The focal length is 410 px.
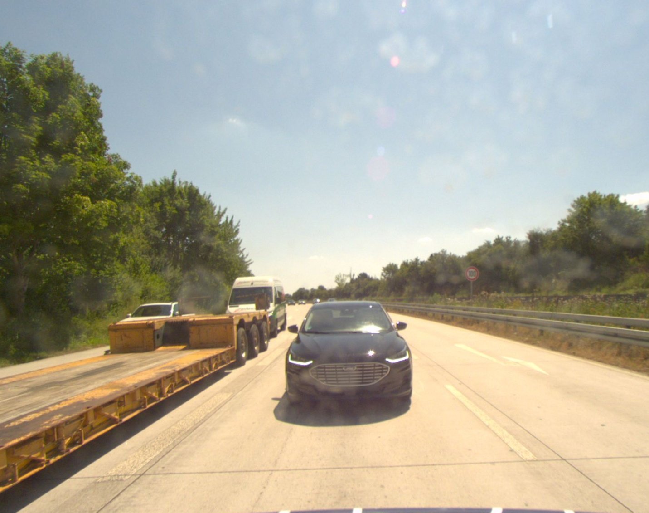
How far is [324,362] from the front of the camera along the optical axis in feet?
17.0

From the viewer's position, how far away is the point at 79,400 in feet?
16.7

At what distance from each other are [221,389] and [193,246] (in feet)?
104

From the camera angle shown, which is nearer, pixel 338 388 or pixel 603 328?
pixel 338 388

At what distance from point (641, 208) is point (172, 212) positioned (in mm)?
40942

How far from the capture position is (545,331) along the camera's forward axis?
11.2 m

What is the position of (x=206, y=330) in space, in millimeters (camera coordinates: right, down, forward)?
(-2526, 1651, 9106)

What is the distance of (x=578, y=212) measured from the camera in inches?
1463

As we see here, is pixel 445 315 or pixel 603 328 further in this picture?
pixel 445 315

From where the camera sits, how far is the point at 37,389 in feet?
20.0

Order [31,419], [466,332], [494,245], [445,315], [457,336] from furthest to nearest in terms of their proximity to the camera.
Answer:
[494,245] > [445,315] > [466,332] > [457,336] > [31,419]

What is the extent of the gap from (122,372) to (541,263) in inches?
1851

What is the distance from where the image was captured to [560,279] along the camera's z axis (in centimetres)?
3971

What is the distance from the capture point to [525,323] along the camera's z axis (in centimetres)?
1270

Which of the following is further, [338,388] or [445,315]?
[445,315]

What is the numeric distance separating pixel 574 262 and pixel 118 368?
1758 inches

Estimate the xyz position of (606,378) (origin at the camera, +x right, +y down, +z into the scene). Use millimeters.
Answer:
(5249, 2260, 7045)

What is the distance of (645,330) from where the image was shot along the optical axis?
7.63 metres

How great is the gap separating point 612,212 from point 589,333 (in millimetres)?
31998

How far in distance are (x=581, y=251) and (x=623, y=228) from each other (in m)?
7.27

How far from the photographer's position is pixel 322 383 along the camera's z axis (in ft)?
17.2

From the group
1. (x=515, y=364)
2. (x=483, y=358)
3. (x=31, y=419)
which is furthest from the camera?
(x=483, y=358)

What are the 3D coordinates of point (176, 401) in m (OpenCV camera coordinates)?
(-2.10, 2.09, 5.93)
